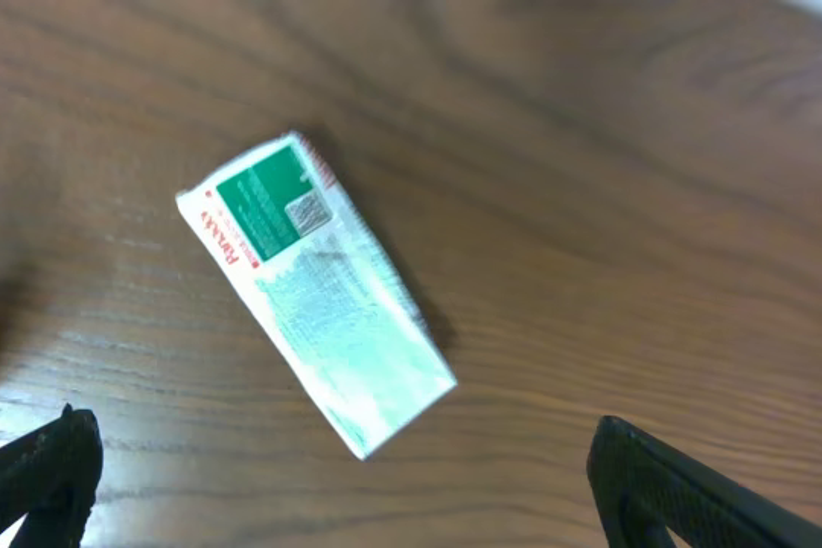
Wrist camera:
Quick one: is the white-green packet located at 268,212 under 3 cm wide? No
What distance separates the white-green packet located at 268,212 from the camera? 18.8 cm
